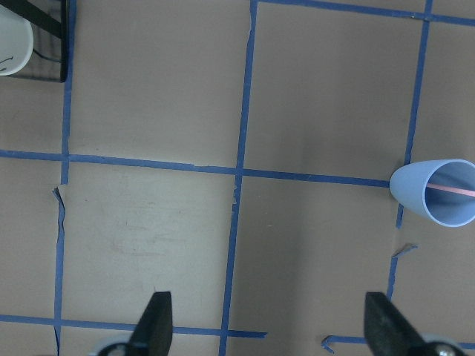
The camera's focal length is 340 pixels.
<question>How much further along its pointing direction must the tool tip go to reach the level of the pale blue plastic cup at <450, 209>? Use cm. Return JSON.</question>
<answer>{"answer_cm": 27.8}</answer>
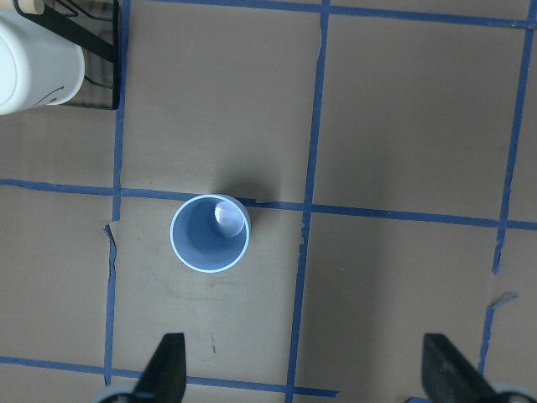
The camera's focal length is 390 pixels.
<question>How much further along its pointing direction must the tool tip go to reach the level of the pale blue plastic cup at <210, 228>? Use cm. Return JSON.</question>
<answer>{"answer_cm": 32.3}</answer>
